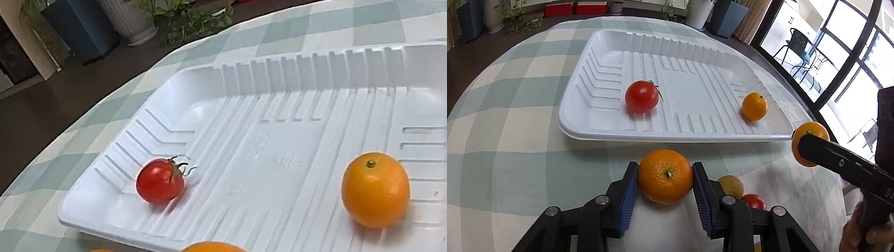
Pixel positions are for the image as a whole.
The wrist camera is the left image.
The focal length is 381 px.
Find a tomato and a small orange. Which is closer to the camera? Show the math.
Tomato: at (161, 181), depth ≈ 26.5 cm
Small orange: at (375, 190), depth ≈ 17.0 cm
Depths: 17.0 < 26.5
Answer: small orange
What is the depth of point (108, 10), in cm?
232.6
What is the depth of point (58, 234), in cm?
31.4
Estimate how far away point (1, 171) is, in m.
2.010
